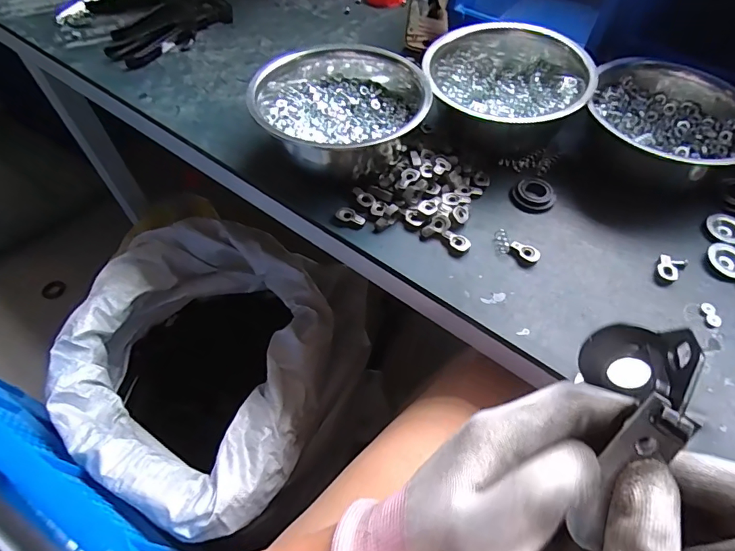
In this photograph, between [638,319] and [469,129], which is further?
[469,129]

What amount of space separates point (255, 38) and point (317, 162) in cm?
29.5

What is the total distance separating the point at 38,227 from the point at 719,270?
1371mm

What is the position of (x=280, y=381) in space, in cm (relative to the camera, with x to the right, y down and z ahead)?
(-11.1, 13.7, 59.7)

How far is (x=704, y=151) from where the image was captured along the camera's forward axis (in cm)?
47.6

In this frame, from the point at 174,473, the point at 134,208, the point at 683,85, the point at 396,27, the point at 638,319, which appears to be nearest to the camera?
the point at 638,319

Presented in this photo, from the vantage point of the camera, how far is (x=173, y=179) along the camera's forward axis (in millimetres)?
978

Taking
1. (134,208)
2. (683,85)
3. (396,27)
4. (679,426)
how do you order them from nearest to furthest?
(679,426) → (683,85) → (396,27) → (134,208)

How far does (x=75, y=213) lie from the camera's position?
46.78 inches

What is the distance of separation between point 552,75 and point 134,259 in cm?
62.3

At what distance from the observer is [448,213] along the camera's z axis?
0.45 meters

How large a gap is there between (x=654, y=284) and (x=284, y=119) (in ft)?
1.32

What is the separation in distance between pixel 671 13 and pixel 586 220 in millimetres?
457

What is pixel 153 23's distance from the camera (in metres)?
0.65

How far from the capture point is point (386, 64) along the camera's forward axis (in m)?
0.46

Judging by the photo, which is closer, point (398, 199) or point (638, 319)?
point (638, 319)

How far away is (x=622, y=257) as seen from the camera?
0.42 m

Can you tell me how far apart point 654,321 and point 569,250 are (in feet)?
0.32

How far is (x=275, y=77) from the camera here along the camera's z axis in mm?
467

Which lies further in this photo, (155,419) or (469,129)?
(155,419)

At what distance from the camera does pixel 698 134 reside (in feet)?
1.60

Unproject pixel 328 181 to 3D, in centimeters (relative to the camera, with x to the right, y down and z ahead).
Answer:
(-4.0, -10.0, 48.8)

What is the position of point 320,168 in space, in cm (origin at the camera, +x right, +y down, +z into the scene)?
(-4.9, -11.4, 48.8)
